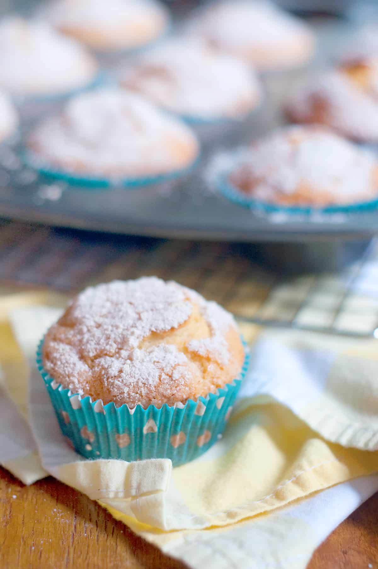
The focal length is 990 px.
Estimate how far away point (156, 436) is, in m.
0.32
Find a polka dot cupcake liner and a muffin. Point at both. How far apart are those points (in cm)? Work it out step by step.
Polka dot cupcake liner: pixel (142, 423), depth ≈ 31.3 cm
Muffin: pixel (143, 371), depth ≈ 31.1 cm
Difference across the image ≈ 1.7 cm
Depth difference = 31.3 - 31.1 = 0.2 cm
Distance = √(difference across the image² + depth difference²) = √(1.7² + 0.2²) = 1.7 cm
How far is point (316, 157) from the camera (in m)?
0.44
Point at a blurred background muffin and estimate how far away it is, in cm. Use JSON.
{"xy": [112, 137], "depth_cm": 46.5}
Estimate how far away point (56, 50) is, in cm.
57.8
